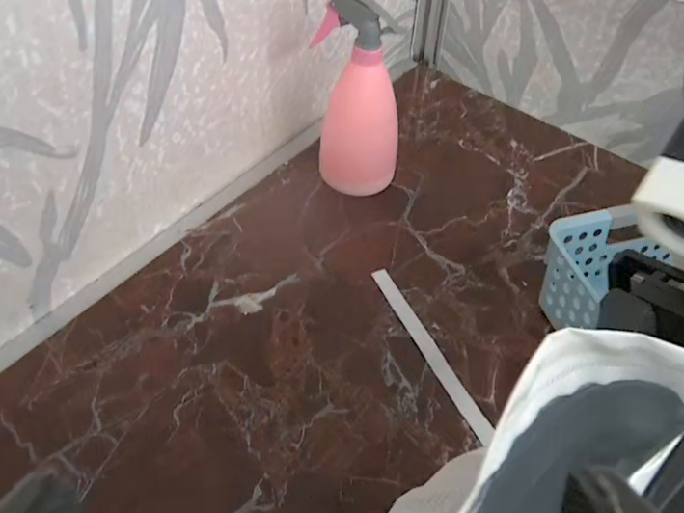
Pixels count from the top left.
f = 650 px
The estimated depth of point column 123, row 167 from the camera is 59.0 centimeters.
The estimated depth of point column 140, row 291 from the camera is 59.5 centimeters.
The estimated depth of point column 484, row 388 from the camera is 55.8 centimeters.
The estimated depth of point column 325, row 142 from the camera is 67.6 centimeters.
The estimated depth of point column 328, row 45 from the camera is 76.1 centimeters.
